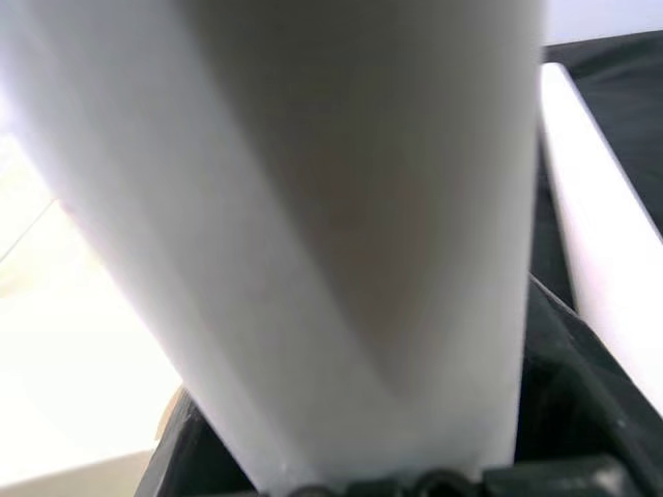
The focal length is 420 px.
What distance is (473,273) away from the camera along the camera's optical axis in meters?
0.056

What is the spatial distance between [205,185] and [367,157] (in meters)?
0.018

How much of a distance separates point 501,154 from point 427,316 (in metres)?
0.022

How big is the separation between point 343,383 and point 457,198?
2.9 cm

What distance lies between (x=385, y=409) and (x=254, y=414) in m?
0.019

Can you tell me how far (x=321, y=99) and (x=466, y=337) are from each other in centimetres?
3.7

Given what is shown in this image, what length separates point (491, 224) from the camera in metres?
0.054

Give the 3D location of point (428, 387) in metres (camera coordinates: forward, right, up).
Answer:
(0.060, 0.013, -0.021)

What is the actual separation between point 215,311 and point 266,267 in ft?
0.033

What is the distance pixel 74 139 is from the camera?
48mm

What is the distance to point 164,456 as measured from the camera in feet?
0.210

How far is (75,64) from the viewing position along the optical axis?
0.142ft

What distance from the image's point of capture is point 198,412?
6.9cm

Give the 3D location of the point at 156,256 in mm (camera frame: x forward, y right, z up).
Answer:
(52, -22, -2)

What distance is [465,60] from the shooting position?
4.5 cm

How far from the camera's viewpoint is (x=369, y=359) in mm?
57

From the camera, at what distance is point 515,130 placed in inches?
2.02

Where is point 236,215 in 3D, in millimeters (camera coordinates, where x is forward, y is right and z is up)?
(48, -11, 3)
